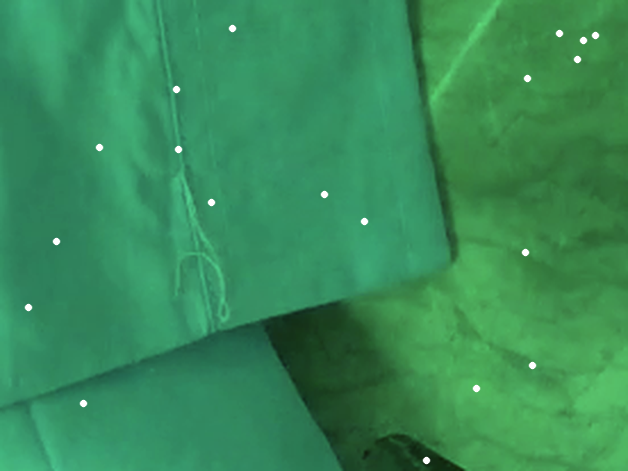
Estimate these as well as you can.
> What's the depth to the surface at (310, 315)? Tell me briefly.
Around 24.4cm.
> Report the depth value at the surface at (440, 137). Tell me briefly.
Roughly 23.1cm.
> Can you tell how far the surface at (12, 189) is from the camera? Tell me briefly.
I'd say 19.6cm.
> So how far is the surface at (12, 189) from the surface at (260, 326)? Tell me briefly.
Roughly 6.5cm.
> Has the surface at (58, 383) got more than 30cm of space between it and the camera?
Nope.
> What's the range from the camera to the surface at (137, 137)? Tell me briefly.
I'd say 20.7cm.
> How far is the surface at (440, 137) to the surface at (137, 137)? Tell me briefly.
The distance is about 6.9cm.
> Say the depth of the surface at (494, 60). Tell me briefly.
Close to 22.6cm.
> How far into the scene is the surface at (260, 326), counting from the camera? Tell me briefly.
The depth is 22.6cm.
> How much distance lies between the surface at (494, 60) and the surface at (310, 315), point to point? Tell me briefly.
The distance is about 7.1cm.
